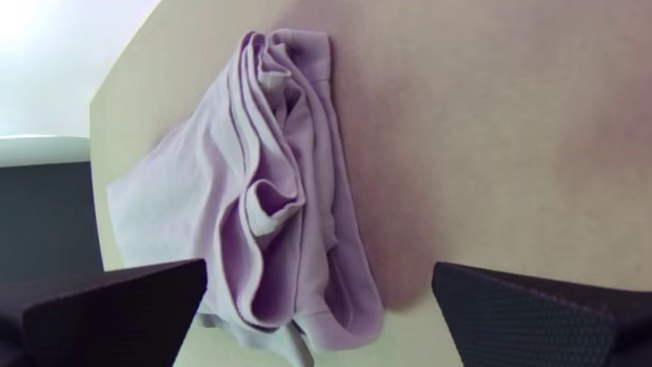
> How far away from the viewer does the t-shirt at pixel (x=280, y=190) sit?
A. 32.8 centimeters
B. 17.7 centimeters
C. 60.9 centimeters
B
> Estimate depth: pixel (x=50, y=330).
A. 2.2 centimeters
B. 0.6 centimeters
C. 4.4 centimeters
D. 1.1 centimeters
C
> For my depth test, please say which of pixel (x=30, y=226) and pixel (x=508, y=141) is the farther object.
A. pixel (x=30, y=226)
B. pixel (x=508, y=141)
A
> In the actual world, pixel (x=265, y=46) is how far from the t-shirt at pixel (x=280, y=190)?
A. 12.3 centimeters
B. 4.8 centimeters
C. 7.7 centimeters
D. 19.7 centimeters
C
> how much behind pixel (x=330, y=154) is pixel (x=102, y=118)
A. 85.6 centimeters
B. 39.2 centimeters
B
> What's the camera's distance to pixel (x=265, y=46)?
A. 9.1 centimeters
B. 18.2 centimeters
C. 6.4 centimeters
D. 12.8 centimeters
B
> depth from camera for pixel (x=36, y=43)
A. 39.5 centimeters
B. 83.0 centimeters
A
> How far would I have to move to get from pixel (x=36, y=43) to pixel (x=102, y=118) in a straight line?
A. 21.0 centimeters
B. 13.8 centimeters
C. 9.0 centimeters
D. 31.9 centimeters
A
